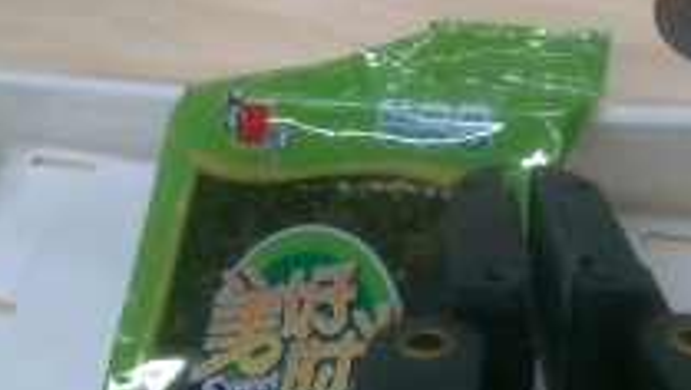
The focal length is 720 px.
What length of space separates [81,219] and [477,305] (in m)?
0.217

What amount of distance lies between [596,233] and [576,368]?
0.017 meters

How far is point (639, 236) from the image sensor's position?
17.4cm

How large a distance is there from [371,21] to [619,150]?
12.2cm

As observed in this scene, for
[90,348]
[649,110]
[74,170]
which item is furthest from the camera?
[74,170]

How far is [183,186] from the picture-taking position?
0.632 ft

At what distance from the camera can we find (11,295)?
0.263 m

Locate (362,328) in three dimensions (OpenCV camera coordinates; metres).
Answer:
(0.004, 0.030, 0.161)

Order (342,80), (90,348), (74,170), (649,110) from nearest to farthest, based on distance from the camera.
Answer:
(649,110) < (342,80) < (90,348) < (74,170)

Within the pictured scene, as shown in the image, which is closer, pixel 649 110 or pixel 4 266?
pixel 649 110

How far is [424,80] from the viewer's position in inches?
6.43

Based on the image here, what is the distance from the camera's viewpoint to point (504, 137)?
0.152 metres

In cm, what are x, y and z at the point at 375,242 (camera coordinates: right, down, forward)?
(0.7, 1.1, 16.4)

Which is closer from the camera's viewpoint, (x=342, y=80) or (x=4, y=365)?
(x=342, y=80)

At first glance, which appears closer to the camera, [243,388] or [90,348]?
[243,388]

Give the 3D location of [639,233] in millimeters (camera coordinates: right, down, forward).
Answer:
(75, 10, 174)

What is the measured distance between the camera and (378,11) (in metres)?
0.257

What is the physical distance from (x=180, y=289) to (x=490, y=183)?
10.8 cm

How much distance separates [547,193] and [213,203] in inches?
4.37

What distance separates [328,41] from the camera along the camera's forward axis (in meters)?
0.261

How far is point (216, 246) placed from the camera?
0.185 m

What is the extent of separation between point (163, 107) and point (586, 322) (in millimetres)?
178

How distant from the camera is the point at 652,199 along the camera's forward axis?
171 millimetres
